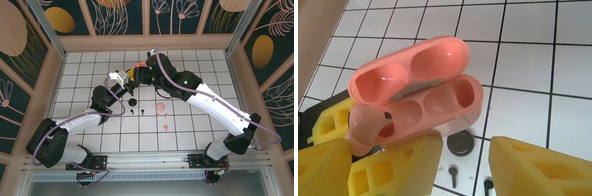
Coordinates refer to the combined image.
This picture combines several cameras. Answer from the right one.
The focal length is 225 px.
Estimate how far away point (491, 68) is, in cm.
45.2
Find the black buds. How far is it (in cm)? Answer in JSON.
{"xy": [453, 173], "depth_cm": 39.2}
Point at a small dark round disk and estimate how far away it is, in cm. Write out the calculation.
Location: (461, 143)
Opposite edges: (449, 149), (473, 139)
Apparent span = √((473 - 449)² + (149 - 139)²) = 26 px
Physical span ≈ 4.7 cm
Distance from the camera = focal length · physical span / apparent span = 225 · 4.7 / 26 = 40.7 cm
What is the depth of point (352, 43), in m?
0.655
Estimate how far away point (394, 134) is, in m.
0.102
